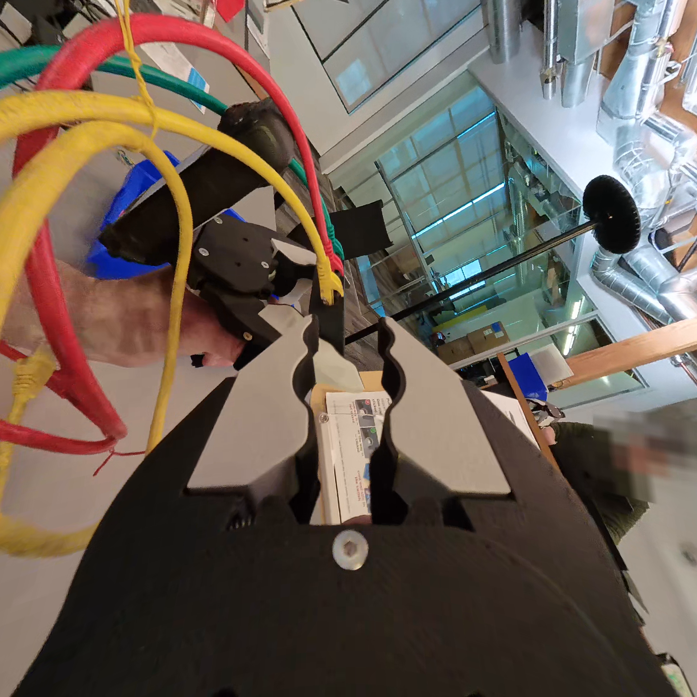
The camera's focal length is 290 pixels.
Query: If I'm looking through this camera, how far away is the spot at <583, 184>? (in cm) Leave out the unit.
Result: 268.3
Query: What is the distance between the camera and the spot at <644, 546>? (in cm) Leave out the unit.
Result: 299.8
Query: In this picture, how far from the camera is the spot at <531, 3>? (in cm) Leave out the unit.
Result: 339.6
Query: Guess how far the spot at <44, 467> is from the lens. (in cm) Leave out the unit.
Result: 27.4
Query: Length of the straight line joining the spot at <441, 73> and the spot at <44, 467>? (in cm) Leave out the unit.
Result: 568.5
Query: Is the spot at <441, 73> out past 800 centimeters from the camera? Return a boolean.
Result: False
